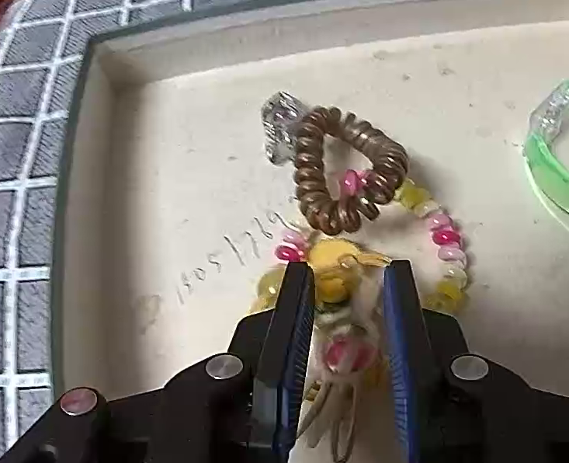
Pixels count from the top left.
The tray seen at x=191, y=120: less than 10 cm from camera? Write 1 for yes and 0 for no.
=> 0
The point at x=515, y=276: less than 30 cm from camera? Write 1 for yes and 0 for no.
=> 1
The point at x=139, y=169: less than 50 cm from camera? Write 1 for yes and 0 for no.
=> 1
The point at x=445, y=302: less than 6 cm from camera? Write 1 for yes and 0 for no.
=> 0
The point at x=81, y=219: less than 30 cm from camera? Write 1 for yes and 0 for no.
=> 1
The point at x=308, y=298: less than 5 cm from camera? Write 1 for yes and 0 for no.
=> 0
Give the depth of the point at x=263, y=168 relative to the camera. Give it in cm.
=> 18.5 cm.
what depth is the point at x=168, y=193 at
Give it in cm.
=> The camera is 18.2 cm from the point at x=168, y=193.
